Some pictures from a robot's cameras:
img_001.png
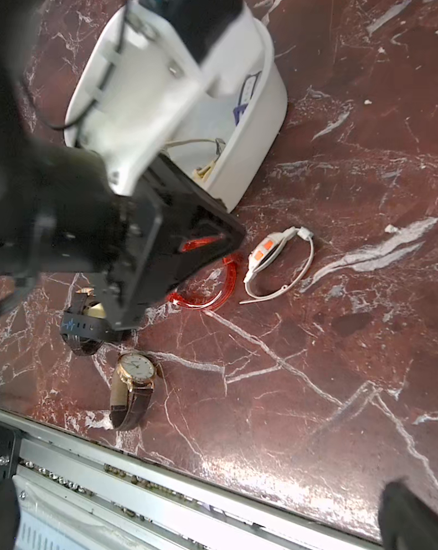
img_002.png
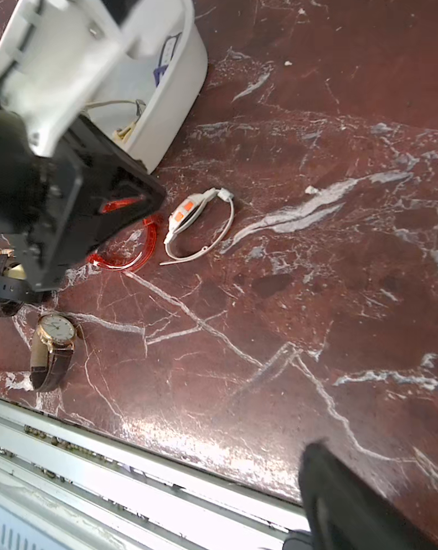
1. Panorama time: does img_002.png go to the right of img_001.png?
yes
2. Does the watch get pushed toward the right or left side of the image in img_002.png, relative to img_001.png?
left
